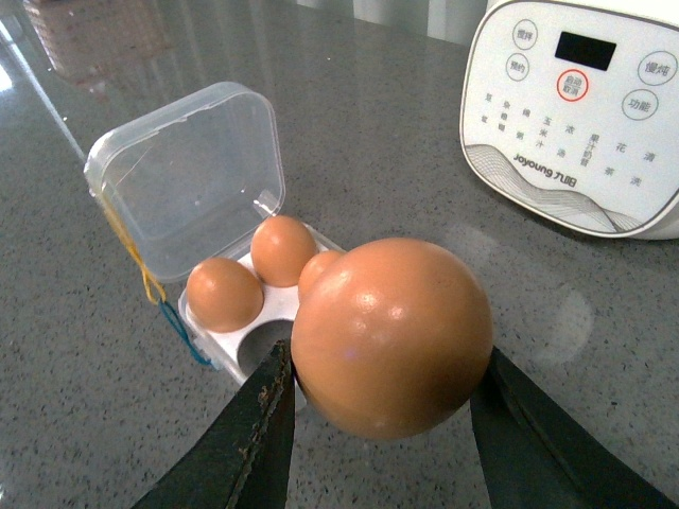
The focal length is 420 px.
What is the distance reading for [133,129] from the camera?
192 mm

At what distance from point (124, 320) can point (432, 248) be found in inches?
10.45

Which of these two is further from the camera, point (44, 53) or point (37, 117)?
point (44, 53)

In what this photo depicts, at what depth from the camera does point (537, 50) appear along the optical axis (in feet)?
0.783

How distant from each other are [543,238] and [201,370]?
254 mm

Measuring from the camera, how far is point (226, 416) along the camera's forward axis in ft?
0.236

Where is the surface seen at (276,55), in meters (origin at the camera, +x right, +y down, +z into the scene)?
(-0.089, -0.285, 0.585)

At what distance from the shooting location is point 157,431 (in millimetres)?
235

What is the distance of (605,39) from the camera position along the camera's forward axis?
211 mm

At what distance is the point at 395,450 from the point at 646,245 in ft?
0.745

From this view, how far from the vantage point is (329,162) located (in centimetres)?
39.7

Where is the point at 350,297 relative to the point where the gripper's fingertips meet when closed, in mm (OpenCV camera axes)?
(-6, -15, -18)

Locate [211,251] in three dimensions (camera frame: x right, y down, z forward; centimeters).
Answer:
(-8.5, -0.5, 28.0)

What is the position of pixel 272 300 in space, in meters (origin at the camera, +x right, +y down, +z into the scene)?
(-0.041, 0.024, 0.253)

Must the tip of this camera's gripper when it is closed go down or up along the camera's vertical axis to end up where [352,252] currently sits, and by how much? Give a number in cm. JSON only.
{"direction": "up", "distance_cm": 2.4}

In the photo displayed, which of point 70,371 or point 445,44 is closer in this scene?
point 70,371

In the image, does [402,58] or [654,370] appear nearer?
[654,370]

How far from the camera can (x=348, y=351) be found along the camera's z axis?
0.080 meters

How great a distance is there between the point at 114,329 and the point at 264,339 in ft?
0.386

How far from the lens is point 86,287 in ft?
1.036

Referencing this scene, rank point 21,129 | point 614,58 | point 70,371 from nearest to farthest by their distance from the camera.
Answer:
point 614,58, point 70,371, point 21,129

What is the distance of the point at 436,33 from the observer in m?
0.571

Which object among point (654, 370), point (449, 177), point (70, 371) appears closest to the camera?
point (654, 370)

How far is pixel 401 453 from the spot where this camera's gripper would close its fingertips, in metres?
0.142

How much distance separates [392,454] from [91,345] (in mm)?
207

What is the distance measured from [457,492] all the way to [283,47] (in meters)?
0.595

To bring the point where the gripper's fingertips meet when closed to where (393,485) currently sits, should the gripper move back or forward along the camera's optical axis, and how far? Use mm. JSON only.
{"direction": "forward", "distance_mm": 107}
